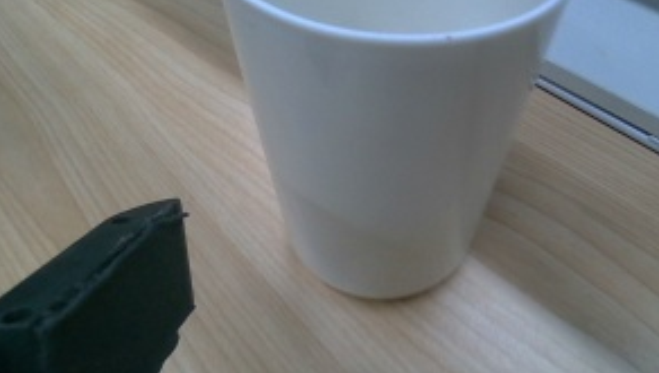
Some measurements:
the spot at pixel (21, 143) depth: 208 millimeters
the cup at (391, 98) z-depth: 91 millimeters
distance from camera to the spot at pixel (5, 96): 226 millimeters
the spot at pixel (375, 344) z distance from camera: 151 millimeters
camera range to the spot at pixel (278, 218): 181 millimeters
